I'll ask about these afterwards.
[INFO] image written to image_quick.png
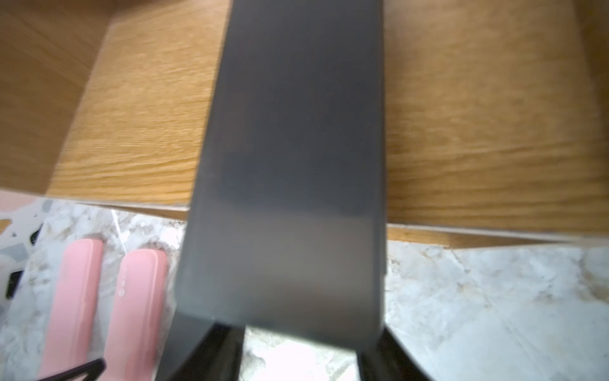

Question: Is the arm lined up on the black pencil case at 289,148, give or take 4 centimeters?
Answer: Nope.

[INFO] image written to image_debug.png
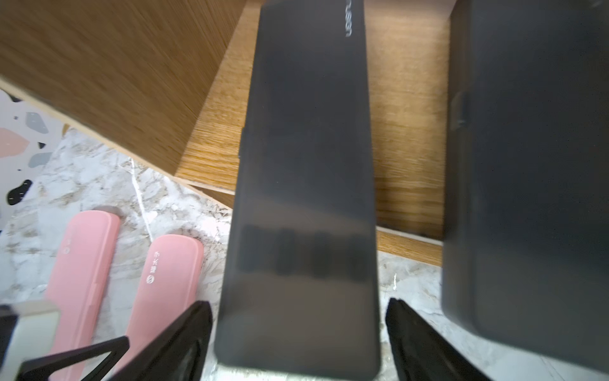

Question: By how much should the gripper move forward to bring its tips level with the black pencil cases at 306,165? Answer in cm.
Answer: 3.7 centimeters.

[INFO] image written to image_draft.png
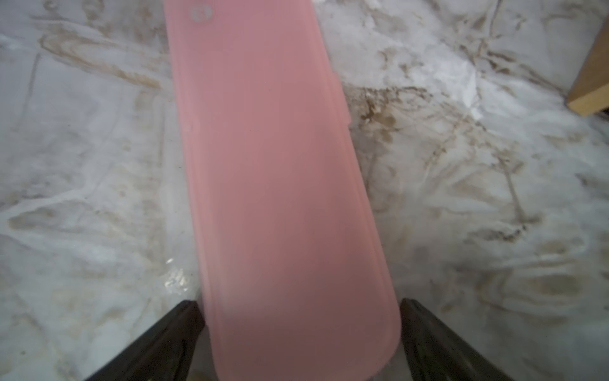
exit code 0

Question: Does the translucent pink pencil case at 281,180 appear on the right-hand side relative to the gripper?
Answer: Nope.

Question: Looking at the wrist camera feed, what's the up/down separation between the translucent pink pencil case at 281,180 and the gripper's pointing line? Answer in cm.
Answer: Up: 4.3 centimeters.

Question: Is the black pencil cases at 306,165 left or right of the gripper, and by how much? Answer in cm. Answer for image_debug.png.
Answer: Right: 0.2 centimeters.

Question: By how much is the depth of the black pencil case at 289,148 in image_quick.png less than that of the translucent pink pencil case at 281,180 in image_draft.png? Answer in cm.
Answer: 3.2 centimeters.

